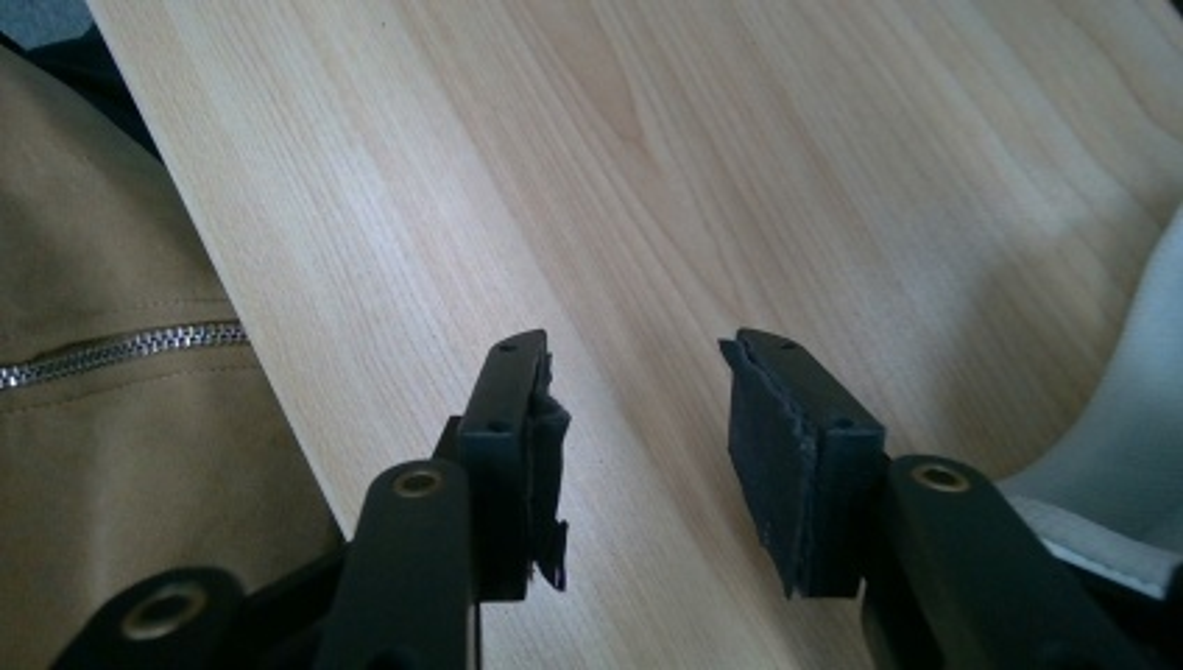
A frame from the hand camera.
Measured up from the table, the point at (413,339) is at 0.0 centimeters.
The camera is 15.6 centimeters above the table.
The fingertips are 4.3 centimeters off the table.
